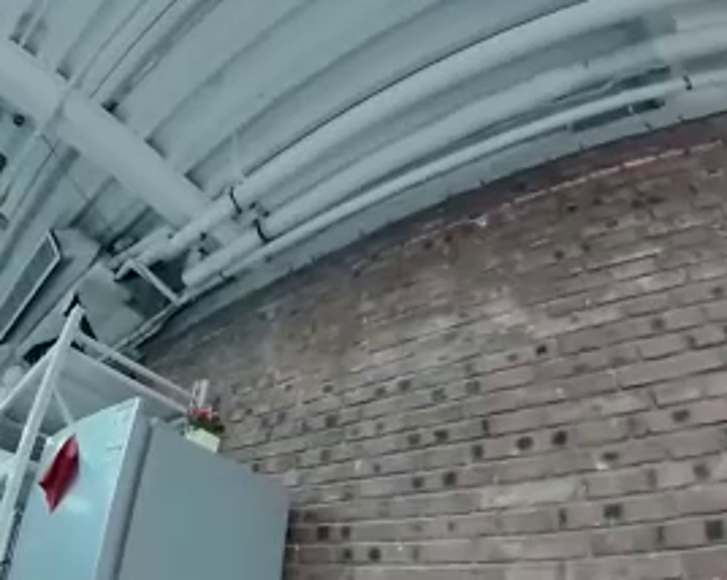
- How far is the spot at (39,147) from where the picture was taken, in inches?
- 73.9 inches
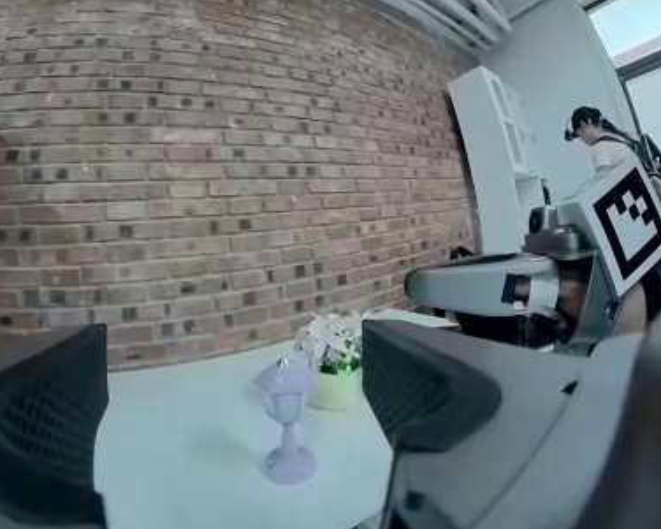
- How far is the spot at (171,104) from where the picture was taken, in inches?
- 25.5 inches
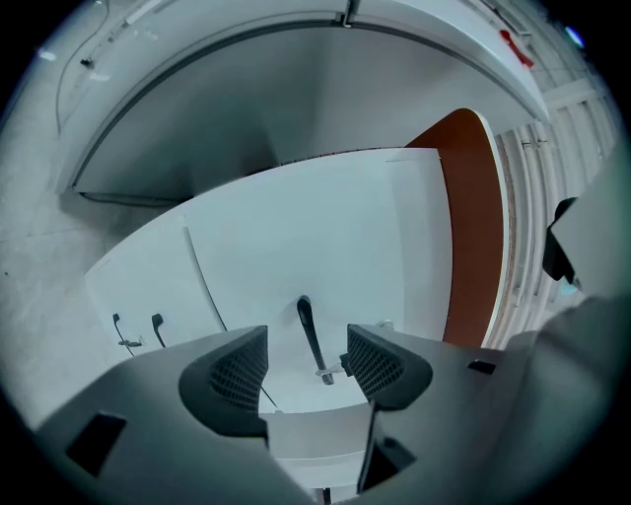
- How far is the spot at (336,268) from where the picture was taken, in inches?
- 5.4 inches
